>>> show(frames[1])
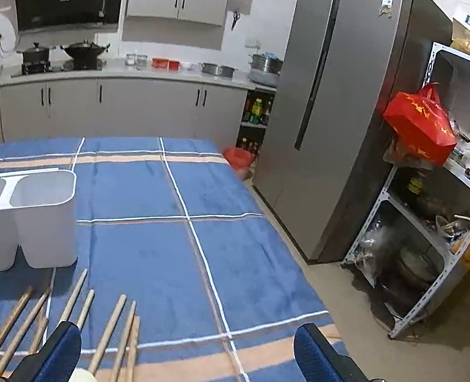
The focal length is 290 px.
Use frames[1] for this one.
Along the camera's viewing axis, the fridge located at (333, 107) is 149 cm out.
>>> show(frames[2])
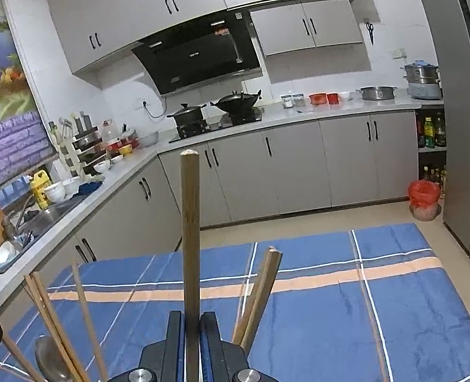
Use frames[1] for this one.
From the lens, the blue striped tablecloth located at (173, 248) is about 36 cm away.
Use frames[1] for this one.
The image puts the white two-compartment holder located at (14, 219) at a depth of 22 cm.
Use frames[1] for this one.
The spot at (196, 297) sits 30 cm from the camera.
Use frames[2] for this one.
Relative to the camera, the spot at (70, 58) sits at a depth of 205 cm.
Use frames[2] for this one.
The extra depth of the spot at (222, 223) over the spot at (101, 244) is 106 cm.
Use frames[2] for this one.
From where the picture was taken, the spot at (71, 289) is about 53 cm away.
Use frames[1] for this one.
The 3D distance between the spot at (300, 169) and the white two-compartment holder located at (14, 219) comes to 167 cm.
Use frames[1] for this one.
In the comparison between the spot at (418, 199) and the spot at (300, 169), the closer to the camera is the spot at (418, 199).
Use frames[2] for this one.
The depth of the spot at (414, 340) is 26 cm.
